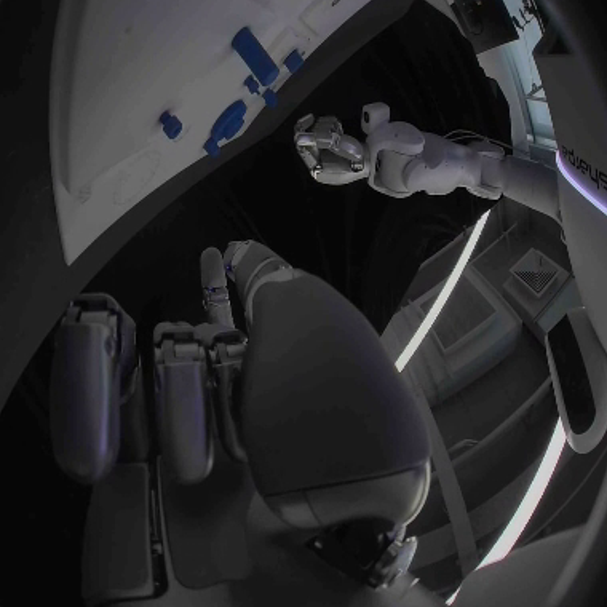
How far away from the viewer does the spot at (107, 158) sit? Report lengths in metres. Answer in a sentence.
From the lens, the spot at (107, 158) is about 0.083 m away.
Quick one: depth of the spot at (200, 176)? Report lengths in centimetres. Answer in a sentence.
The spot at (200, 176) lies at roughly 38.6 cm from the camera.
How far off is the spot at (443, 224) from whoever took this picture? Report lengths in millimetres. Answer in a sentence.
From the lens, the spot at (443, 224) is about 1199 mm away.
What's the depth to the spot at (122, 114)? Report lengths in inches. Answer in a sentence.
The estimated depth of the spot at (122, 114) from the camera is 2.7 in.
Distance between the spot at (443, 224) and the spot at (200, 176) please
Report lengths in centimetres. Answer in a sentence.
The spot at (443, 224) and the spot at (200, 176) sit about 138.9 cm from each other.
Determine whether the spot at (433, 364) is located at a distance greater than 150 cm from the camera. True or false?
True.
